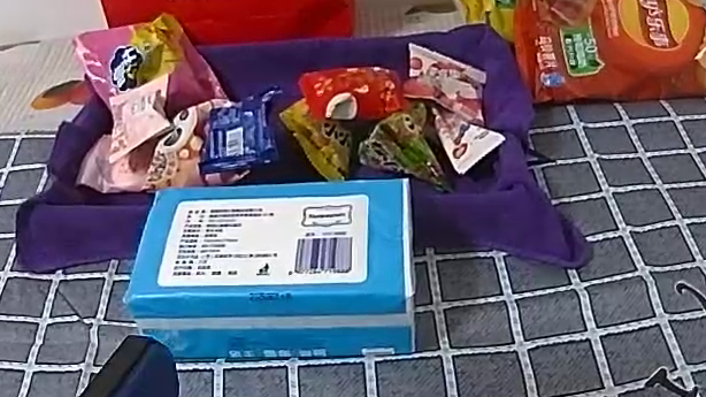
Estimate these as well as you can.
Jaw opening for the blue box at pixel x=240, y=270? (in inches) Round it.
Roughly 4 inches.
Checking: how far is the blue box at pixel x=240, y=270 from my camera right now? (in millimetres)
It's 358 millimetres away.
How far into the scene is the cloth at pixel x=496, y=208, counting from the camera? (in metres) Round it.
Approximately 0.44 metres.
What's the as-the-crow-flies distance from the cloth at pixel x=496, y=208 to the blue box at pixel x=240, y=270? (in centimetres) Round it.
Around 16 centimetres, point to point.
